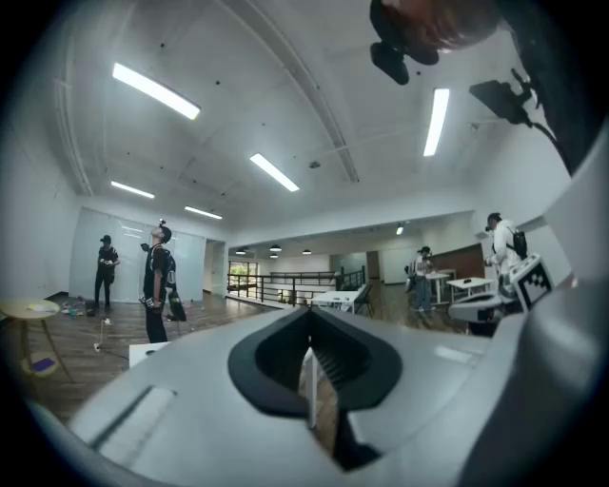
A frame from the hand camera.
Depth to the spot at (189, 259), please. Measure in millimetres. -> Approx. 3919mm.
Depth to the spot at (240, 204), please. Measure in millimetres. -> Approx. 4840mm.
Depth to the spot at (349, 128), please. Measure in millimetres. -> Approx. 2047mm.
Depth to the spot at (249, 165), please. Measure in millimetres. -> Approx. 3110mm.
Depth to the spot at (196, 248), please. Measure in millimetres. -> Approx. 4175mm.
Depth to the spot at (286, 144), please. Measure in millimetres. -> Approx. 2532mm.
